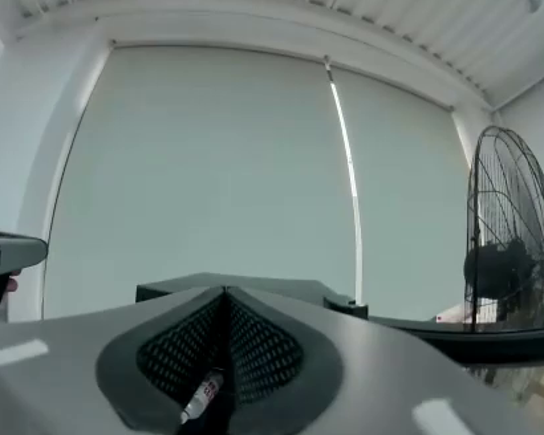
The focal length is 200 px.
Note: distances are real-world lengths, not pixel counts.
The distance of the spot at pixel [206, 120] from the spot at pixel [283, 173] is about 56 cm.
Looking through the camera, the spot at pixel [130, 117] is about 93 cm away.
The distance from the spot at pixel [76, 106] to the spot at pixel [271, 112] is 133 cm.
Measured from the camera, the spot at pixel [271, 112] is 118 cm away.
From the viewpoint of this photo, the spot at pixel [206, 120] is 106 cm away.
In this image, the depth of the spot at pixel [76, 106] is roughly 79 cm.
